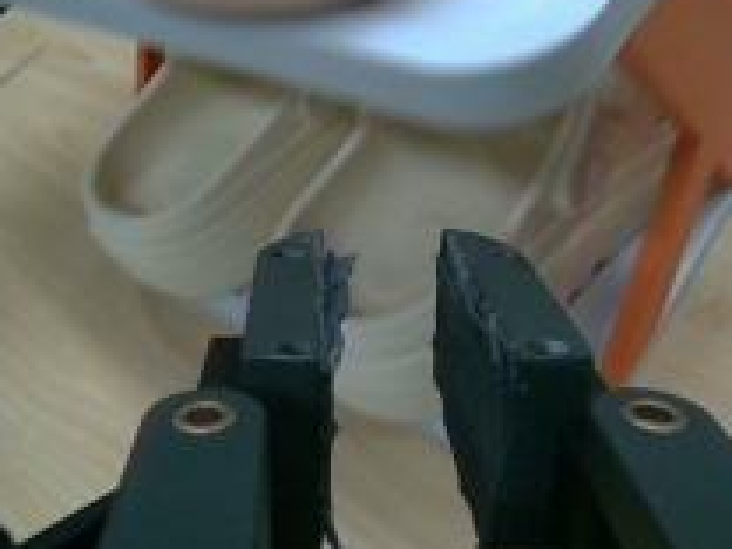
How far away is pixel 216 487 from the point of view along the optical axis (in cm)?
6.1

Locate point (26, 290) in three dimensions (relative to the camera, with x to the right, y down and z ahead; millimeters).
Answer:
(-165, 8, 362)

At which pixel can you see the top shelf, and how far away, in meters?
(424, 29), 0.130 meters

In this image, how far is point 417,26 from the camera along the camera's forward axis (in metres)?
0.131

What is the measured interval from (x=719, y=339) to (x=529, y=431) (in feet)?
0.717

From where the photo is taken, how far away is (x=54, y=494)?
0.957ft

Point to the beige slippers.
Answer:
(283, 205)

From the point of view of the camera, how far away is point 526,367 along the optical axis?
7.6 cm

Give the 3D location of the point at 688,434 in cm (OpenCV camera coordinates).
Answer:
(2.8, 1.4, 6.9)

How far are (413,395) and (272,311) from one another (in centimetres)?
16.8

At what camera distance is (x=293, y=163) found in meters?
0.300

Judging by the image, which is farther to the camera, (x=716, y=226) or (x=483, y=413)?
(x=716, y=226)

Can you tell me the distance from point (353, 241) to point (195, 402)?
0.204 m

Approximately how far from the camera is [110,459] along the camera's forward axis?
29.5cm

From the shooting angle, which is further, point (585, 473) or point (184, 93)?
point (184, 93)

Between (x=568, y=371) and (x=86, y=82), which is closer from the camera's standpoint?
(x=568, y=371)

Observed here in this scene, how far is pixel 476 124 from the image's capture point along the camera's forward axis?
0.127 m

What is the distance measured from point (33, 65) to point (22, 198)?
128mm

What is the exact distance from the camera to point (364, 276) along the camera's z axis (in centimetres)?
26.9
